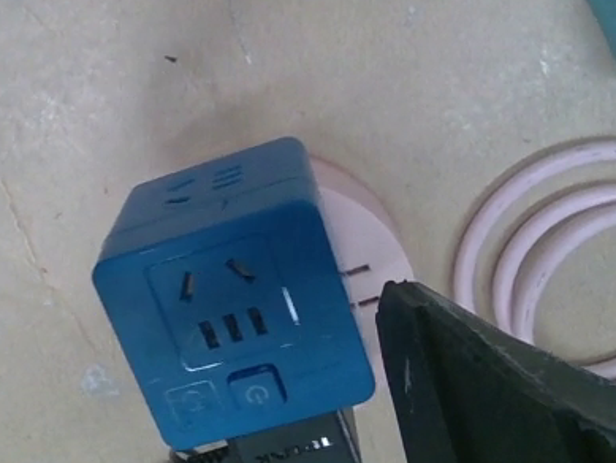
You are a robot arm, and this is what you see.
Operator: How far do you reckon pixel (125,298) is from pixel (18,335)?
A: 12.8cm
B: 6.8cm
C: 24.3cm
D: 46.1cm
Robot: A
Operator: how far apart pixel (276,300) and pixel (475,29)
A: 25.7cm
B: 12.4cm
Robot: B
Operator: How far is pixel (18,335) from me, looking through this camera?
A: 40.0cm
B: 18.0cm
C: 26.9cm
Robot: C
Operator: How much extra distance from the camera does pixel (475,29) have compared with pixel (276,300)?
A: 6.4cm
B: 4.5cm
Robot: A
